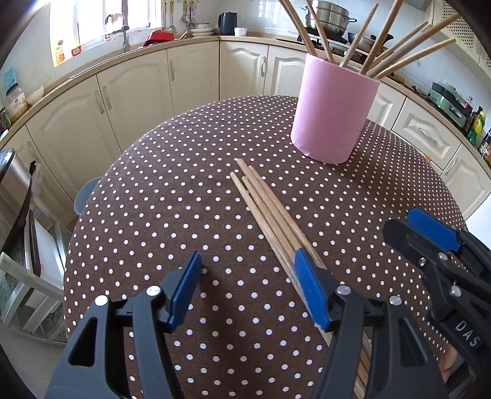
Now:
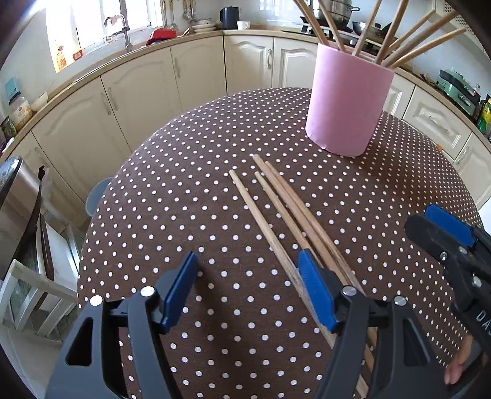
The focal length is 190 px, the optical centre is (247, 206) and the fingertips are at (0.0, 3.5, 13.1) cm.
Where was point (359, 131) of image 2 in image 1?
[342, 139]
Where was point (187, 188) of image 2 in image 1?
[173, 189]
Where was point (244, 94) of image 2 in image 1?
[233, 100]
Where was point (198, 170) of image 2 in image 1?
[184, 171]
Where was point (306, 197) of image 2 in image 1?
[286, 201]
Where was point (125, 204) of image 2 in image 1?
[113, 202]
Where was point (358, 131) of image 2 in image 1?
[341, 139]
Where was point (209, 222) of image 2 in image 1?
[192, 221]
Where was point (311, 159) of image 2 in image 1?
[294, 165]
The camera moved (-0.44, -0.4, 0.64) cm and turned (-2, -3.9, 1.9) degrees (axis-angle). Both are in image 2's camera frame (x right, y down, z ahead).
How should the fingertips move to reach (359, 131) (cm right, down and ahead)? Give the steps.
In image 1: (342, 139)
Lens distortion: too large to triangulate
Depth ≈ 15.5 cm
Right of the camera ≈ 11.2 cm
Down from the camera ≈ -7.5 cm
From the fingertips = (right, down, depth) − fingertips = (11.2, -7.5, 15.5) − (0.0, 3.5, 13.1) = (11.2, -11.0, 2.4) cm
Between the fingers? no
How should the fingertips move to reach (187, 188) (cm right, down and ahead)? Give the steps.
In image 1: (173, 189)
Lens distortion: small
Without the rotation = (173, 189) rotated by (2, 3.9, -1.9) degrees = (187, 185)
Disparity in y = 185 − 188 = -3 px, too small to triangulate
Depth ≈ 15.8 cm
Right of the camera ≈ -5.2 cm
Down from the camera ≈ -1.5 cm
From the fingertips = (right, down, depth) − fingertips = (-5.2, -1.5, 15.8) − (0.0, 3.5, 13.1) = (-5.2, -5.0, 2.7) cm
Between the fingers? no
